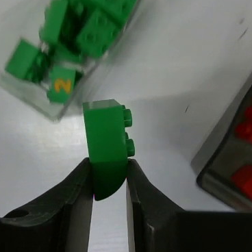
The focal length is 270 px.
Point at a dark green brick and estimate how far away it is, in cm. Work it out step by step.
Location: (106, 139)
Edges: (88, 152), (133, 146)
Span in the image = √((133 - 88)² + (152 - 146)²) = 45 px
Actual span ≈ 2.3 cm
Distance from the camera = focal length × actual span / span in the image = 270 × 2.3 / 45 = 13.8 cm
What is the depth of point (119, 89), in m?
0.252
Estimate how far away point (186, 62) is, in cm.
24.3
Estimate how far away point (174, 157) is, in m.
0.249
